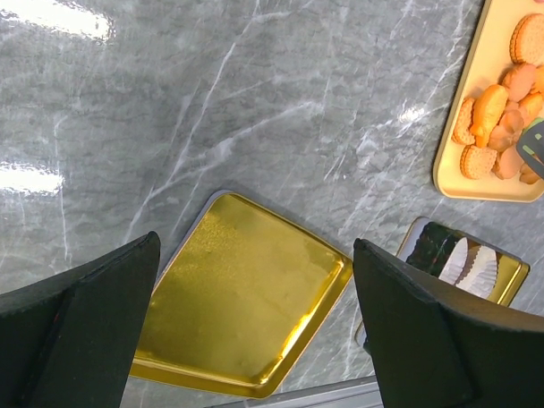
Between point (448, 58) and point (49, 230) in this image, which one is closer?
point (49, 230)

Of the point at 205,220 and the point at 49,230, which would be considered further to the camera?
the point at 205,220

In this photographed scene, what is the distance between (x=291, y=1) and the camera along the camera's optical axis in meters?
0.25

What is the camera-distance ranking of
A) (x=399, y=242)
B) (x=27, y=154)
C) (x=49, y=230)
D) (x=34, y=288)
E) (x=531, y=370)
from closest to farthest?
(x=531, y=370), (x=34, y=288), (x=27, y=154), (x=49, y=230), (x=399, y=242)

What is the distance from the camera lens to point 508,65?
36.8 centimetres

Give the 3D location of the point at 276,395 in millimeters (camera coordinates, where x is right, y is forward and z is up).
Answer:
(6, 393, -215)

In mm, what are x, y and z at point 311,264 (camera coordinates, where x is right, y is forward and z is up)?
(39, 344, -59)

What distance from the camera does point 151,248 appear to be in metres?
0.14

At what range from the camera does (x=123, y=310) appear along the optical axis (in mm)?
114

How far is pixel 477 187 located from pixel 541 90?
12.1cm

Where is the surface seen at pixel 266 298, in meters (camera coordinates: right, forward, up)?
(-0.006, 0.336, -0.090)

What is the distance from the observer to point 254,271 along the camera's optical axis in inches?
12.55

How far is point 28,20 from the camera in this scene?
19.4 cm

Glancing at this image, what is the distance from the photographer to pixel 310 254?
0.34 metres

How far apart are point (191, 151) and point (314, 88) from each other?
11.2cm

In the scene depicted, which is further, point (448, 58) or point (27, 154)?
point (448, 58)

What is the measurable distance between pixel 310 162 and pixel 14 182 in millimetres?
216

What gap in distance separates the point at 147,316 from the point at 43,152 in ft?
0.49

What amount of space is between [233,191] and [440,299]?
0.21m

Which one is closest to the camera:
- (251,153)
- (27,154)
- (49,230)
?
(27,154)

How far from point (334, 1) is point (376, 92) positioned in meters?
0.09

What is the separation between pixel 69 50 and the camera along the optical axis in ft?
0.68

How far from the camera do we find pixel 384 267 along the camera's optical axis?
10.9 centimetres
